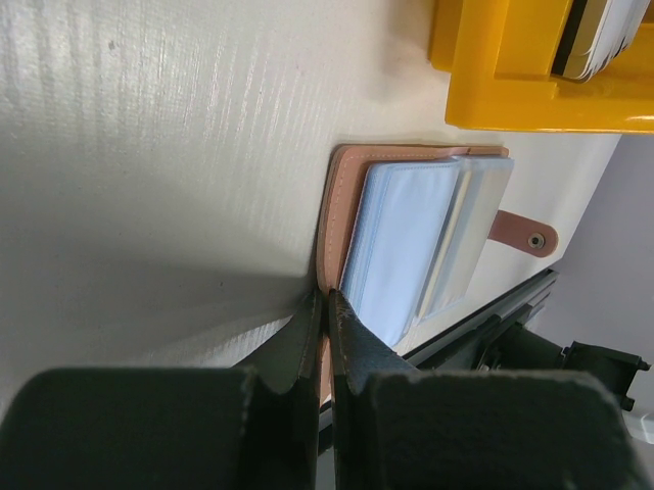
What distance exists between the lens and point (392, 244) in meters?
0.16

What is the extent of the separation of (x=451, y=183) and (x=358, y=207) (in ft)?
0.21

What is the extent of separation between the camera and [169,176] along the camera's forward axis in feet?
0.28

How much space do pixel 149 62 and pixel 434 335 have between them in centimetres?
25.8

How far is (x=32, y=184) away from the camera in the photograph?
67 mm

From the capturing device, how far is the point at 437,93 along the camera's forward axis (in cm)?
15.0

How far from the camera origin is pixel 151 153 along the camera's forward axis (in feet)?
0.26

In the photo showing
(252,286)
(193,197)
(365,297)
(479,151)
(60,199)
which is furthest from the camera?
(479,151)

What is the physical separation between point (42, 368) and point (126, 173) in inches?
1.79

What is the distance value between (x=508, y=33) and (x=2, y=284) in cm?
11.9

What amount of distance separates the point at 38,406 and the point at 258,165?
0.08 metres

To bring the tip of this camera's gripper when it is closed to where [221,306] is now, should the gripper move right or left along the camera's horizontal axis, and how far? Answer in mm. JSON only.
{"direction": "left", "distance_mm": 28}

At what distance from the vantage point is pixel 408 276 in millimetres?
186

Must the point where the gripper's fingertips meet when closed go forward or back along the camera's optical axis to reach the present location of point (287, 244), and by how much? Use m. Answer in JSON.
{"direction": "back", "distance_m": 0.026}

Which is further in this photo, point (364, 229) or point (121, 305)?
point (364, 229)

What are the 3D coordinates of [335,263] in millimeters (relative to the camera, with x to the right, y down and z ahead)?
(4, 4, 139)

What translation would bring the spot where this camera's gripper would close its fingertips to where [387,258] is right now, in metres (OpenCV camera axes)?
(0.028, -0.015, 0.011)

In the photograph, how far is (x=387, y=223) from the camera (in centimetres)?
14.7

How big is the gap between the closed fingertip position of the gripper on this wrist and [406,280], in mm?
54

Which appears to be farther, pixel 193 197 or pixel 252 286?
pixel 252 286

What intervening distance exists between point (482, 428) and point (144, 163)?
0.08 metres

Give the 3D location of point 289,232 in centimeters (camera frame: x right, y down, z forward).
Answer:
(-1.0, -0.6, 12.1)

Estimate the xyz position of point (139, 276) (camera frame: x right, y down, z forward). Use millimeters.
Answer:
(-42, 5, 90)

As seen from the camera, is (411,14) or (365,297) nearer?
(411,14)

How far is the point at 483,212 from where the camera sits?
0.23m

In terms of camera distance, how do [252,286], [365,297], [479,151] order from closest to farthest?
[252,286]
[365,297]
[479,151]

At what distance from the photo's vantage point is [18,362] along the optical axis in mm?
78
